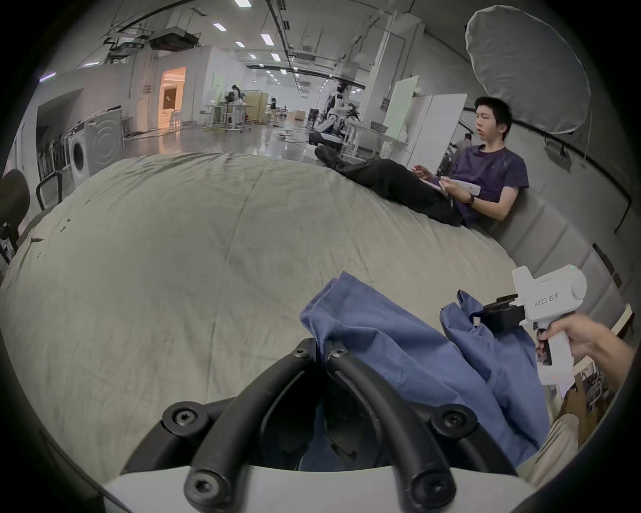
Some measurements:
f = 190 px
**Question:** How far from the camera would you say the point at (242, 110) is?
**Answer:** Around 168 inches.

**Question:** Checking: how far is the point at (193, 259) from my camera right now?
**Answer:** Roughly 9 inches.

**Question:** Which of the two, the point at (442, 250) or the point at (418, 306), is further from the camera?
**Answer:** the point at (442, 250)

